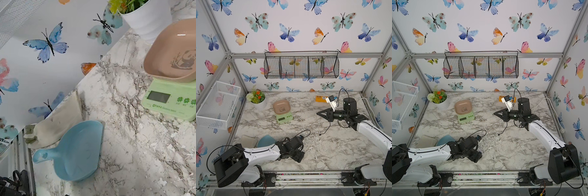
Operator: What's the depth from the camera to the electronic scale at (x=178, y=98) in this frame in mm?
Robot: 385 mm
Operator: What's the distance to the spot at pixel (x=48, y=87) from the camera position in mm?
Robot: 776 mm
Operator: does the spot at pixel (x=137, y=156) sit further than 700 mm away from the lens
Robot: nope
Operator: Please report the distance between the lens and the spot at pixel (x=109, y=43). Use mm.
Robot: 784 mm
